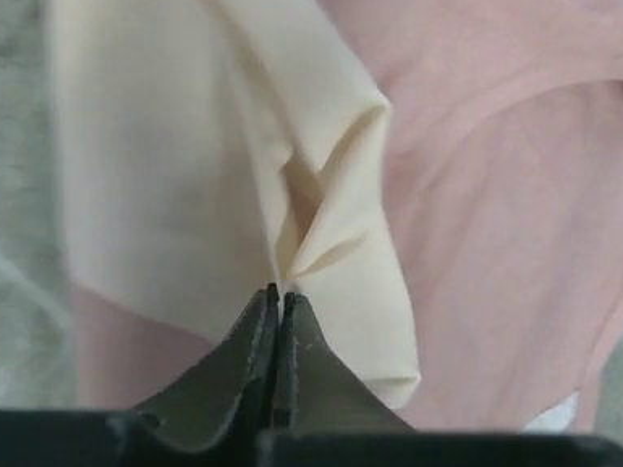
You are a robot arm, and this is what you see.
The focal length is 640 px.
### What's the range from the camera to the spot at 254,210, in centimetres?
16.1 centimetres

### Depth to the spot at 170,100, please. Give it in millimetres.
153 millimetres

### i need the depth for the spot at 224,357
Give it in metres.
0.101 metres

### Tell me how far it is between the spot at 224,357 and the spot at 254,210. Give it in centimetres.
6.5 centimetres

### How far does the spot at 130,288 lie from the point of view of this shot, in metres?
0.163 metres

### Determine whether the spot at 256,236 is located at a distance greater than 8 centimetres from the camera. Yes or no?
Yes

